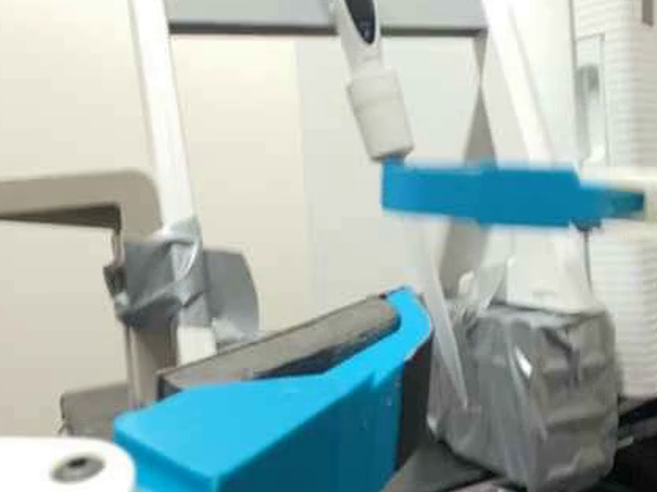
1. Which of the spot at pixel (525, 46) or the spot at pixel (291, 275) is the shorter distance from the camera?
The spot at pixel (525, 46)
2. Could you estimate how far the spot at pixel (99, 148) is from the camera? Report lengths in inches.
Around 37.8 inches
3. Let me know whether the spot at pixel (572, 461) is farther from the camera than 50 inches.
No
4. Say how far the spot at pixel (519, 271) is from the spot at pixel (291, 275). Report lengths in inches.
Around 24.7 inches
